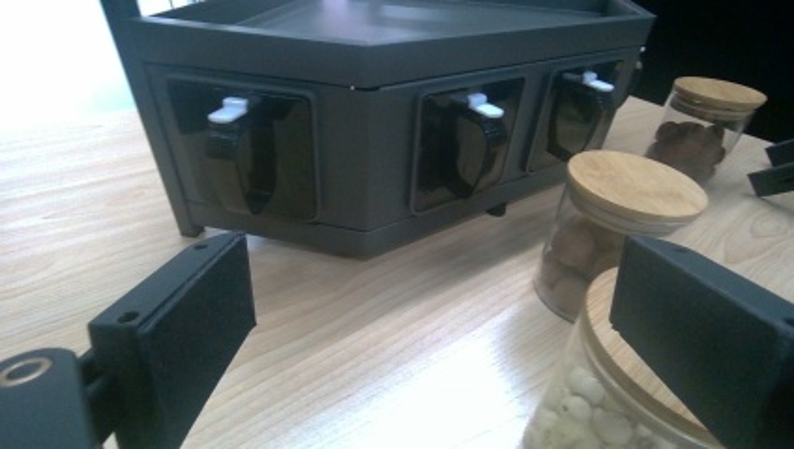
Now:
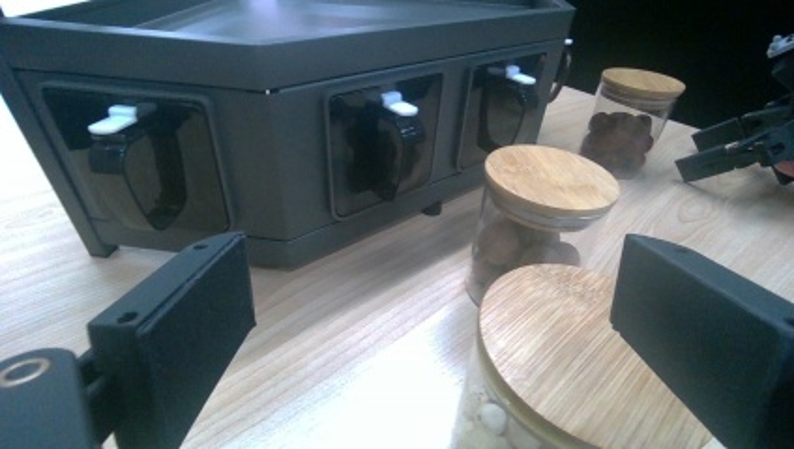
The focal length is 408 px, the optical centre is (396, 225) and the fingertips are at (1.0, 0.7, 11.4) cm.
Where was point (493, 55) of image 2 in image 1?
[573, 61]
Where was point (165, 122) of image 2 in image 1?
[270, 114]
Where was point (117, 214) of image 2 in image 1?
[220, 196]
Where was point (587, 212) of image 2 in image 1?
[675, 219]
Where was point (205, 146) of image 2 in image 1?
[303, 138]
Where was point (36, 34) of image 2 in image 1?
[167, 32]
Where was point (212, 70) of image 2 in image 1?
[320, 67]
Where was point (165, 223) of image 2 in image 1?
[257, 208]
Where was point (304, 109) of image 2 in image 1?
[399, 107]
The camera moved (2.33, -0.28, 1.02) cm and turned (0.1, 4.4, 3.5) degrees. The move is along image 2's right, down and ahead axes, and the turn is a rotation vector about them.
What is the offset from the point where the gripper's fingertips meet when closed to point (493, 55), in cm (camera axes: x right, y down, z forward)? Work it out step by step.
Match in image 1: (573, 61)
Lens distortion: small
Corrected for the turn = (573, 61) rotated by (-0.1, -4.4, -3.5) degrees = (527, 57)
Parallax in x = 527 - 493 = 34 px
Pixels from centre = 527 - 396 = 131 px
Depth = (focal length · move right - pixels from centre · move ahead) / parallax = (408 · 2.33 - 131 · 1.02) / 34 = (950.64 - 133.62) / 34 = 817.02 / 34 = 24.0 cm
Right of the camera = (x - centre x) · depth / focal length = (493 - 396) · 24.0 / 408 = 5.7 cm
Down from the camera = (y - centre y) · depth / focal length = (55 - 225) · 24.0 / 408 = -10.0 cm
From the fingertips = (right, down, depth) - fingertips = (5.7, -10.0, 24.0) - (1.0, 0.7, 11.4) = (4.7, -10.7, 12.6) cm
Would closing now pinch that exact spot? no
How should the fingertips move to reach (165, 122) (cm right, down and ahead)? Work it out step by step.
Match in image 1: (270, 114)
Lens distortion: small
Corrected for the turn = (270, 114) rotated by (-0.1, -4.4, -3.5) degrees = (228, 121)
Parallax in x = 228 - 165 = 63 px
Pixels from centre = 228 - 396 = -168 px
Depth = (focal length · move right - pixels from centre · move ahead) / parallax = (408 · 2.33 - (-168) · 1.02) / 63 = (950.64 - (-171.36)) / 63 = 1122 / 63 = 17.8 cm
Right of the camera = (x - centre x) · depth / focal length = (165 - 396) · 17.8 / 408 = -10.1 cm
Down from the camera = (y - centre y) · depth / focal length = (122 - 225) · 17.8 / 408 = -4.5 cm
From the fingertips = (right, down, depth) - fingertips = (-10.1, -4.5, 17.8) - (1.0, 0.7, 11.4) = (-11.1, -5.2, 6.4) cm
Would closing now pinch that exact spot? no
